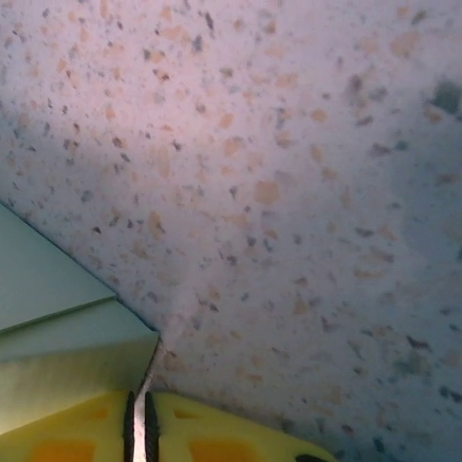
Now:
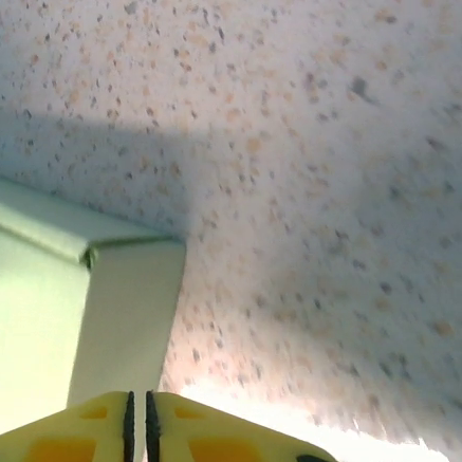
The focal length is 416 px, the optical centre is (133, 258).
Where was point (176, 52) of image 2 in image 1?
[146, 54]
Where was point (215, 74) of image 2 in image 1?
[203, 84]
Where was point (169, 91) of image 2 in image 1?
[141, 111]
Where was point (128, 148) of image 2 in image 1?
[93, 192]
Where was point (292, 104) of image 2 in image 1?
[326, 127]
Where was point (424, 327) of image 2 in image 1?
out of view
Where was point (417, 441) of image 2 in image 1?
out of view
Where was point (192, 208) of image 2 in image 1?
[182, 281]
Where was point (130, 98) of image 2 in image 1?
[90, 122]
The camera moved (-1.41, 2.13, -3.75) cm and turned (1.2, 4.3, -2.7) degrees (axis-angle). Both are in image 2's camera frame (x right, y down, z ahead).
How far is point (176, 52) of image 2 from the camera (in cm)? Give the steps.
In image 1: (146, 54)
Lens distortion: small
Corrected for the turn = (146, 54) rotated by (-1.2, -4.3, 2.7) degrees = (124, 65)
Shift in x = 124 - 176 = -52 px
Pixels from centre = 124 - 133 = -9 px
Depth = (focal length * move right - pixels from centre * move ahead) / shift = (416 * (-1.41) - (-9) * (-3.75)) / (-52) = (-586.56 - 33.75) / (-52) = -620.31 / (-52) = 11.9 cm
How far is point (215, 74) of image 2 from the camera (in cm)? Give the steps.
In image 1: (203, 84)
Lens distortion: small
Corrected for the turn = (203, 84) rotated by (-1.2, -4.3, 2.7) degrees = (179, 99)
Shift in x = 179 - 215 = -36 px
Pixels from centre = 179 - 133 = 46 px
Depth = (focal length * move right - pixels from centre * move ahead) / shift = (416 * (-1.41) - 46 * (-3.75)) / (-36) = (-586.56 - (-172.5)) / (-36) = -414.06 / (-36) = 11.5 cm
